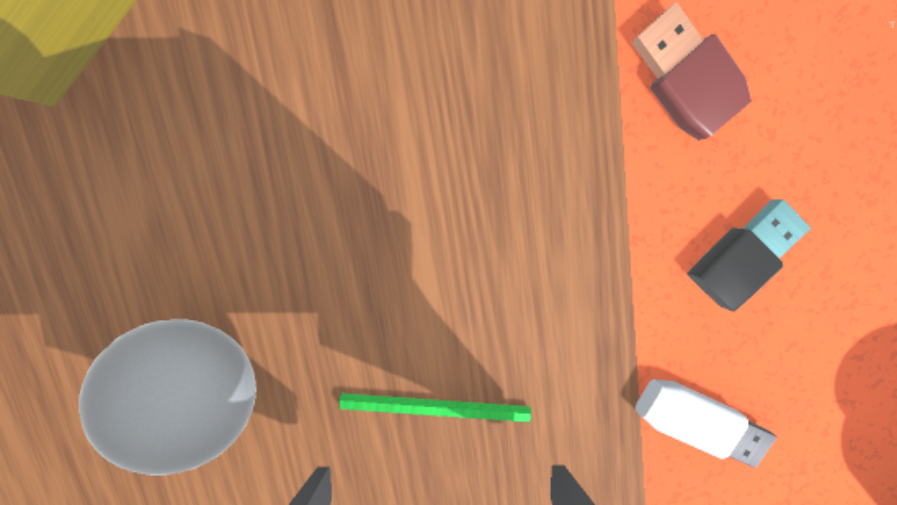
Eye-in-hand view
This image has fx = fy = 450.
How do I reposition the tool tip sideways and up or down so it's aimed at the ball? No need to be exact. left 0.06 metres, up 0.03 metres
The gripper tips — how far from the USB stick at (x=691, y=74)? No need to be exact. about 0.12 metres
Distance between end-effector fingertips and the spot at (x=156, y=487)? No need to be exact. about 0.10 metres
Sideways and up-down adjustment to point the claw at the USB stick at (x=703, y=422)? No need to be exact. right 0.08 metres, up 0.01 metres
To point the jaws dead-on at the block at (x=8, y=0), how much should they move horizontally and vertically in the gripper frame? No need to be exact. left 0.09 metres, up 0.12 metres
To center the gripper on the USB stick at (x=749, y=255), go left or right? right
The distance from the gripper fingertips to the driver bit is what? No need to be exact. about 0.02 metres
